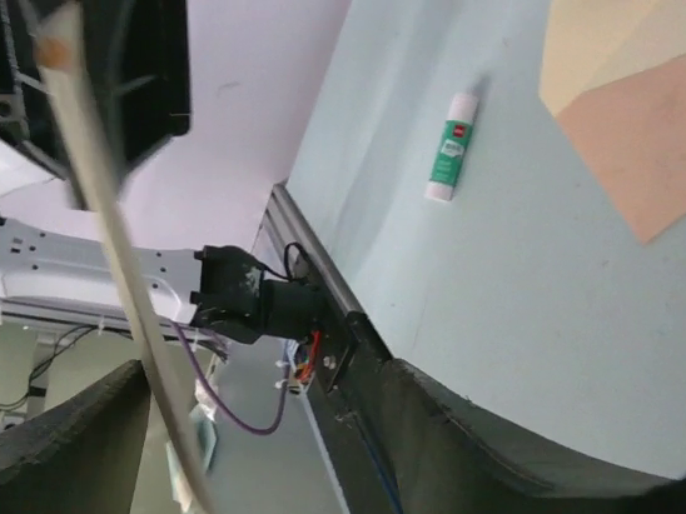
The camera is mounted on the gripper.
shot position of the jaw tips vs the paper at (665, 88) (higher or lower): Lower.
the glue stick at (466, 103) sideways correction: Right by 152 mm.
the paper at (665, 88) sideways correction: Right by 203 mm.
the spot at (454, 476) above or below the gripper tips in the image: Below.
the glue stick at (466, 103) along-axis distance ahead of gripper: 294 mm.
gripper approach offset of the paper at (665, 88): 174 mm.
